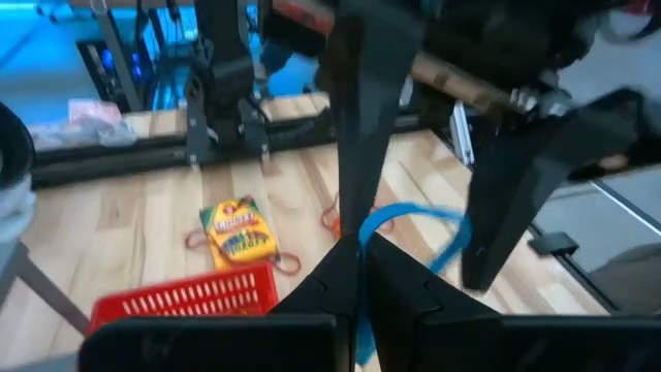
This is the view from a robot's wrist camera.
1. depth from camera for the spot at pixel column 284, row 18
Close to 5.7 inches.
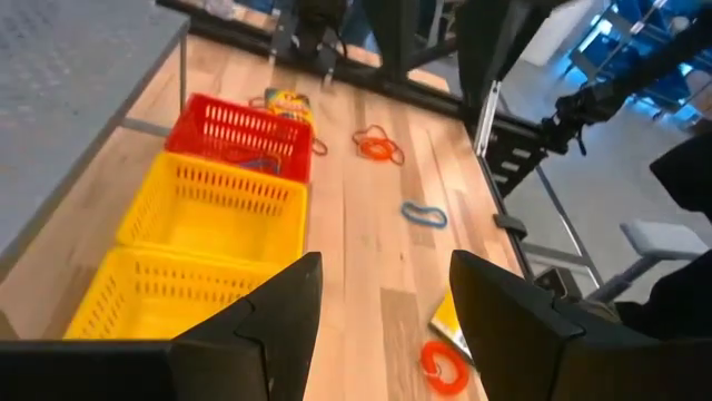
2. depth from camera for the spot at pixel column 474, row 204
Close to 23.3 inches.
